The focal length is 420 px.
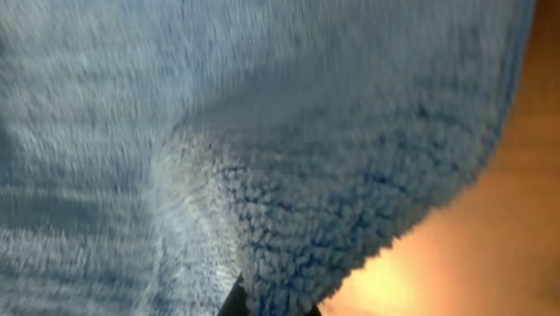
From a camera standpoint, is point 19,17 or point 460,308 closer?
point 460,308

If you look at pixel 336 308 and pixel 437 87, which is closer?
pixel 437 87

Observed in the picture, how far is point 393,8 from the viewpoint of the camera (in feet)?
0.494

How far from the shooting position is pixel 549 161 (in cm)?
14.6

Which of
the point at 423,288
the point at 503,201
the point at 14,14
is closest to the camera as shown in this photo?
the point at 503,201

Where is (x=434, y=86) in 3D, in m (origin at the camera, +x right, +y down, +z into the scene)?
(0.054, -0.025, 0.148)

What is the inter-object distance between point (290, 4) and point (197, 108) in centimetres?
6.3

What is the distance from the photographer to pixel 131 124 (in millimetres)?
206

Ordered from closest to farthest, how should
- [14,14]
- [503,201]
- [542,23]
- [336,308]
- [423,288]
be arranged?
1. [542,23]
2. [503,201]
3. [423,288]
4. [336,308]
5. [14,14]

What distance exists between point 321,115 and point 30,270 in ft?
0.528

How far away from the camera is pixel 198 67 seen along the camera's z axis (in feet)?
0.616

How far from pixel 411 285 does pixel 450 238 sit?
0.093 ft

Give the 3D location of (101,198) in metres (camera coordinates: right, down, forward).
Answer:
(-0.091, 0.021, 0.209)

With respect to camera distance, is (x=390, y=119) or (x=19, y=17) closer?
(x=390, y=119)

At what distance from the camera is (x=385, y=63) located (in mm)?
154

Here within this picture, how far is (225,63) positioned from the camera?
0.600ft

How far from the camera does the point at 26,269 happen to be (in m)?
0.200

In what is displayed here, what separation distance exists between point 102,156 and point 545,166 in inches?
7.68

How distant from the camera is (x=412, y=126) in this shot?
149mm

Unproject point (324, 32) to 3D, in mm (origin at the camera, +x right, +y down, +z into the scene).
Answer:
(17, -50, 163)

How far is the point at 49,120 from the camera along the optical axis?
219 millimetres

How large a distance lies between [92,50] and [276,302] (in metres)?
0.182

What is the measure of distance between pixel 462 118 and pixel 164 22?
13.3cm
